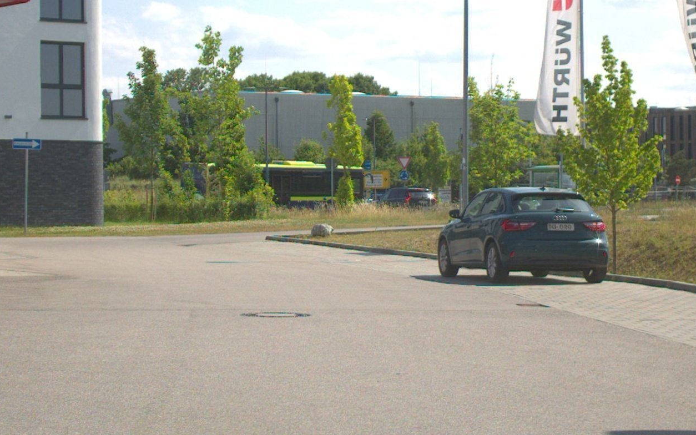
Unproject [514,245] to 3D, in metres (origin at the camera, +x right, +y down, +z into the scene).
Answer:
(2.41, 0.40, 27.59)

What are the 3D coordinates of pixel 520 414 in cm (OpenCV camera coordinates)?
(109, 124, 1208)

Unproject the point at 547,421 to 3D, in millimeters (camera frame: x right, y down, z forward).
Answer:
(1238, 1260, 11823)

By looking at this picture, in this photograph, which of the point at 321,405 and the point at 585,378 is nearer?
the point at 321,405

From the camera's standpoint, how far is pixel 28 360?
15.5m

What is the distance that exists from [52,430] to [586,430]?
319 centimetres

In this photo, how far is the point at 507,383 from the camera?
548 inches

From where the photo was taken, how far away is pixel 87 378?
46.7ft

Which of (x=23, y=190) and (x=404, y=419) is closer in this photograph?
(x=404, y=419)

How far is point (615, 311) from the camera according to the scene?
2162 cm

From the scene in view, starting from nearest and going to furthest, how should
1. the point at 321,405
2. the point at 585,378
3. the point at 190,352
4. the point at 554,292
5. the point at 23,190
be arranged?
the point at 321,405 → the point at 585,378 → the point at 190,352 → the point at 554,292 → the point at 23,190

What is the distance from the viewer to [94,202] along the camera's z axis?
206 ft

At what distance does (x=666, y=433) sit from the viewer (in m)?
11.2

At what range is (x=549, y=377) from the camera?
14380 millimetres

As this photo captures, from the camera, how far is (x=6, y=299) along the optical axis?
73.6ft

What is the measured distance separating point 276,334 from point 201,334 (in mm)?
718

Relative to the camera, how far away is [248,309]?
834 inches

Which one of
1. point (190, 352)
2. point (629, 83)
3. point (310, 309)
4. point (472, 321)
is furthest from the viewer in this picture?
point (629, 83)

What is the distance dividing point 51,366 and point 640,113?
26.3m

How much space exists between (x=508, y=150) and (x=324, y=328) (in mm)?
27950

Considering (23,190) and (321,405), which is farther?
(23,190)

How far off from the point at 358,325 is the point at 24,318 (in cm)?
353

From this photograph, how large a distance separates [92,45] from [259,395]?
168ft
